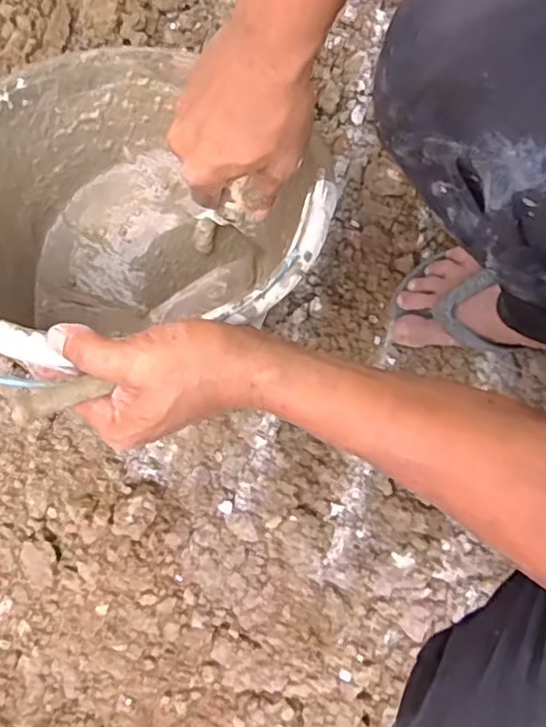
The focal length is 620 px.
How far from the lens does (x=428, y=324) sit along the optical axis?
0.637 meters

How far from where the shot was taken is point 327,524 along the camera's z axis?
685mm

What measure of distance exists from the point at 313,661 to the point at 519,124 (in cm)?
60.3

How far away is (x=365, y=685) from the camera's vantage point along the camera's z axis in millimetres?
682

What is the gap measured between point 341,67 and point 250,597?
572mm

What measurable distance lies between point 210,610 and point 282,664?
92mm

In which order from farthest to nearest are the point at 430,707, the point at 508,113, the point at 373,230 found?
the point at 373,230 > the point at 430,707 > the point at 508,113

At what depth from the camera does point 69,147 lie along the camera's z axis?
53.2cm

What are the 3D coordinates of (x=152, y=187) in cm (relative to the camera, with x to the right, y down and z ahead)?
(-11.2, -16.6, 55.8)

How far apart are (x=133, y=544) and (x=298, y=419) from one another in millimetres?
369

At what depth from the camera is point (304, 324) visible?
0.660 meters

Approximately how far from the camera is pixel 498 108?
0.738 ft

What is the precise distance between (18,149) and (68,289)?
0.132m

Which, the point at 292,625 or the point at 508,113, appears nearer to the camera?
the point at 508,113

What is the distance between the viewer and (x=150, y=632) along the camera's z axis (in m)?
0.676

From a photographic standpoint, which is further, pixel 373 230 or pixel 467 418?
pixel 373 230

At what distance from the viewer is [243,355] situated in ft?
1.150

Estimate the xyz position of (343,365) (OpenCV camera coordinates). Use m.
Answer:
(0.041, -0.002, 0.366)

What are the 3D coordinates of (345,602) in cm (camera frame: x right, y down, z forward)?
(7.2, 23.2, 67.0)

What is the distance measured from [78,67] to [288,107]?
9.81 inches

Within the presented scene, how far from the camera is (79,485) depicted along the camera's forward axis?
2.162 ft

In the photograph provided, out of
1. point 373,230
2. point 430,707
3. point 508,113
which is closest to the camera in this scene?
point 508,113

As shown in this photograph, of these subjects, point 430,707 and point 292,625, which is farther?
point 292,625
